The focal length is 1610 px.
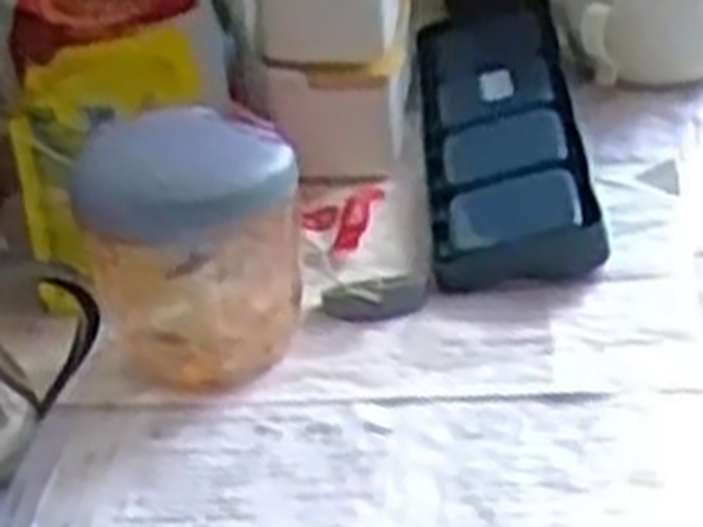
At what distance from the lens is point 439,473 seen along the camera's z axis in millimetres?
841

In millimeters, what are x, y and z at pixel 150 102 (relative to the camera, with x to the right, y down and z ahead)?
(-116, -93, 970)

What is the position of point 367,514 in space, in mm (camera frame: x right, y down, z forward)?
(8, 127, 814)

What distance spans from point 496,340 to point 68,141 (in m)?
0.275

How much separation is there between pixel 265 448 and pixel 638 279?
256mm

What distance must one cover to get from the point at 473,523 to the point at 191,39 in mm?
344

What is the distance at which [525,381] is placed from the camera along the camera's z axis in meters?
0.898

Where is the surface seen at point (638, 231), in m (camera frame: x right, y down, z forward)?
(0.180, -0.020, 1.004)

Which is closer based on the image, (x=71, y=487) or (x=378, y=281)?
(x=71, y=487)

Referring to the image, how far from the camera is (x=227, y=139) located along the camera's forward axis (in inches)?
34.88

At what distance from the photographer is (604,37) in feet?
3.773

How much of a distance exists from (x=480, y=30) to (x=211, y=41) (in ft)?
1.002

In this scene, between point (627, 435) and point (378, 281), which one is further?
point (378, 281)

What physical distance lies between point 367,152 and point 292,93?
0.203 feet

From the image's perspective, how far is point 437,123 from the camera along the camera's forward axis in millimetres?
1172

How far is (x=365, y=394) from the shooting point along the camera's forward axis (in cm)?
89.4

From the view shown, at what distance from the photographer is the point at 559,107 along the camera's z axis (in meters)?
1.103

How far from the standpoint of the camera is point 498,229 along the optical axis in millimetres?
1018

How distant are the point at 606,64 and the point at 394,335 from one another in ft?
1.056

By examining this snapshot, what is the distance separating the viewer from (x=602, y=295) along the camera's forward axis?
96.3cm
